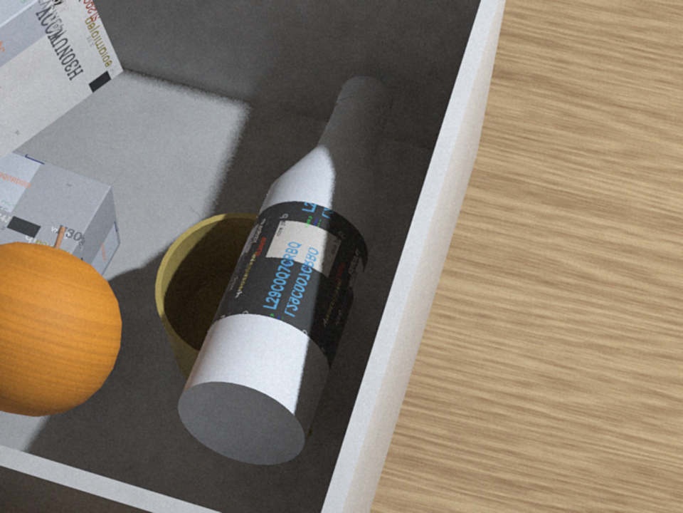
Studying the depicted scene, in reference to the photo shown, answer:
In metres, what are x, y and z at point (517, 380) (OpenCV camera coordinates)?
(0.101, 0.071, 0.816)

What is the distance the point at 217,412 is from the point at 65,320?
83mm

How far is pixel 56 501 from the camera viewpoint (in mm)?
617

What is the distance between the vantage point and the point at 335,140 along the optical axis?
749mm

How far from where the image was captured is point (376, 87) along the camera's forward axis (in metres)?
0.780

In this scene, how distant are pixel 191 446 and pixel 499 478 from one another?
0.173 m

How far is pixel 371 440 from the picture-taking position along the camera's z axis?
2.047 ft

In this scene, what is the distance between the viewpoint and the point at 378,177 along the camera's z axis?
86.1 centimetres

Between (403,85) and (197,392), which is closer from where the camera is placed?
(197,392)

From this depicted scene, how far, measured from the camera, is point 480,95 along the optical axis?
2.383 ft

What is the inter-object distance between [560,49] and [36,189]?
35.7cm

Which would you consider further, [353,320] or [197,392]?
[353,320]

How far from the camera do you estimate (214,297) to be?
2.717 ft

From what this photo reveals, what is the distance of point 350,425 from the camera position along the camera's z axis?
58.0 cm

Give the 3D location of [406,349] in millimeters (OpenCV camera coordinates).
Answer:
(32, 46, 701)

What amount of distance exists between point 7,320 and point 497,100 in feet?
1.275

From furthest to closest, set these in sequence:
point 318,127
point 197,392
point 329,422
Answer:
point 318,127
point 329,422
point 197,392

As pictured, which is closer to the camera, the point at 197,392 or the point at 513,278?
the point at 197,392

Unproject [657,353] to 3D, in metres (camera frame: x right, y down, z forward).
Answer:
(0.182, 0.056, 0.821)

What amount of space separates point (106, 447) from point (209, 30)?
0.796 feet

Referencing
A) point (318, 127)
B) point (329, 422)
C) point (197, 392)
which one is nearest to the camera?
point (197, 392)

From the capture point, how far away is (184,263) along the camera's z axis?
2.567 ft

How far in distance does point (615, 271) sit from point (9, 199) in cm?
35.3
